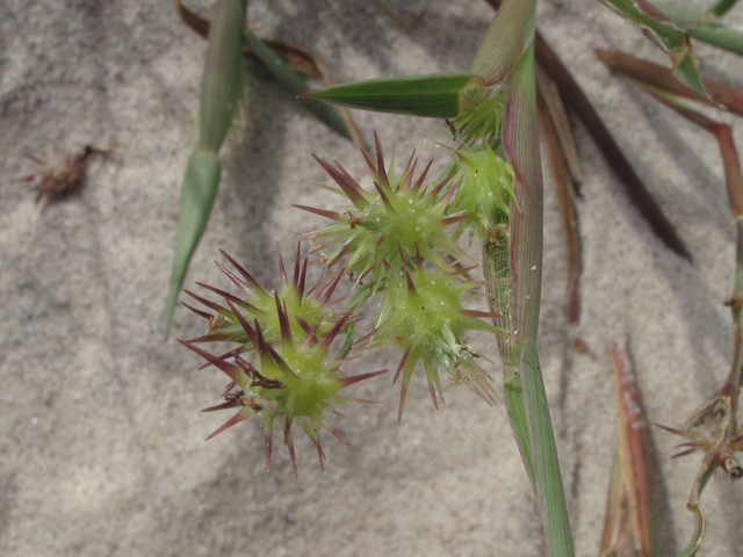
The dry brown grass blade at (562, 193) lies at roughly 2 in from the camera.
